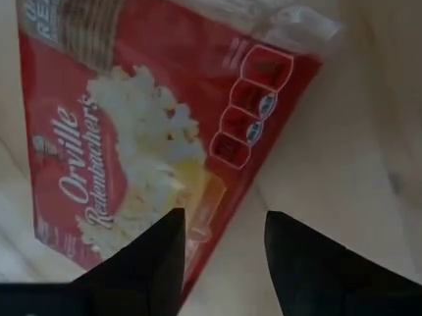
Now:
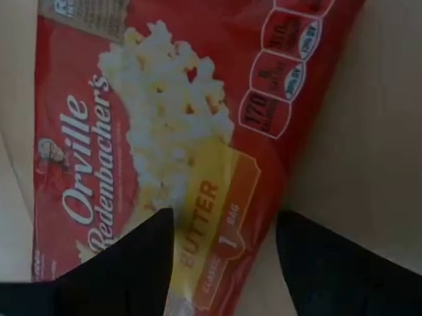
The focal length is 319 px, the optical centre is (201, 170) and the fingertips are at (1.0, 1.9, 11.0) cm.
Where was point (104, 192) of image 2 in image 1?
[97, 183]
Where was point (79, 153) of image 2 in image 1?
[71, 151]
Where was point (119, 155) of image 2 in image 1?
[108, 159]
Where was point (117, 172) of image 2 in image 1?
[107, 170]
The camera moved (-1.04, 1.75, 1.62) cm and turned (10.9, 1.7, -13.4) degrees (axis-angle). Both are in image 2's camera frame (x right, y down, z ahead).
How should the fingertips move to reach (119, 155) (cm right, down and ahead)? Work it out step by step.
Match in image 1: (108, 159)
Lens distortion: small
Without the rotation = (108, 159) rotated by (-10.9, -1.7, 13.4) degrees = (95, 197)
Parallax in y = 197 - 155 = 42 px
Pixels from centre = 197 - 170 = 27 px
Depth = (focal length × move down - pixels from centre × move ahead) / parallax = (319 × 1.75 - 27 × 1.62) / 42 = (558.25 - 43.74) / 42 = 514.51 / 42 = 12.3 cm
Right of the camera = (x - centre x) × depth / focal length = (119 - 201) × 12.3 / 319 = -3.2 cm
Down from the camera = (y - centre y) × depth / focal length = (155 - 170) × 12.3 / 319 = -0.6 cm
From the fingertips = (right, down, depth) - fingertips = (-3.2, -0.6, 12.3) - (1.0, 1.9, 11.0) = (-4.2, -2.5, 1.3) cm
Would closing now pinch that exact spot? no
